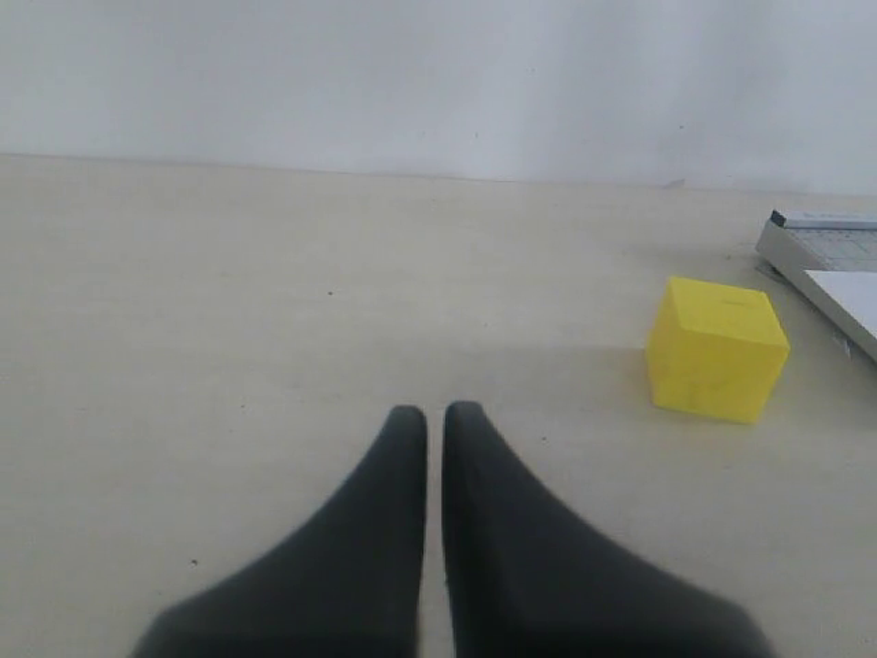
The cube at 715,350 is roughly 85 millimetres across.
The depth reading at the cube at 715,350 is 389 millimetres.
